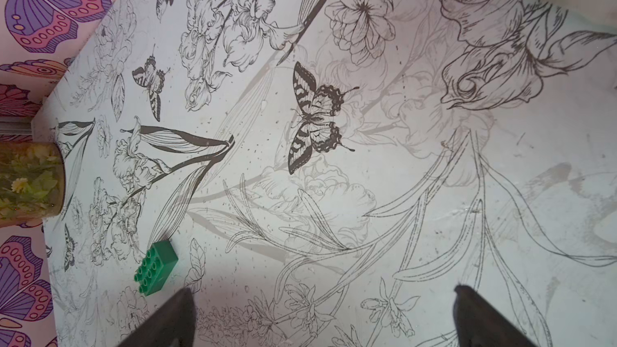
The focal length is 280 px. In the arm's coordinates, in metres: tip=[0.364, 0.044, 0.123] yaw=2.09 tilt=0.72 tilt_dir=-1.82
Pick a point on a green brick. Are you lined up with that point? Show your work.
Green brick: pixel (159, 261)
Where the gripper would land, going straight down: (413, 227)
Offset right in the picture ≈ -0.294 m
Offset up in the picture ≈ -0.076 m
Picture right, in the arm's axes = (cos(yaw), sin(yaw)) = (cos(2.09), sin(2.09)) = (-0.496, 0.868)
Picture up, in the arm's axes = (-sin(yaw), cos(yaw)) = (-0.868, -0.496)
Move = offset right × picture right + offset up × picture up = -0.294 × (-0.496, 0.868) + (-0.076) × (-0.868, -0.496) = (0.212, -0.217) m
Target = tip + move = (0.364, 0.044) + (0.212, -0.217) = (0.576, -0.173) m
Distance to move = √(0.212² + (-0.217)²) = 0.303 m
Lined up (within 0.02 m)? 0.303 ≥ 0.02, so no
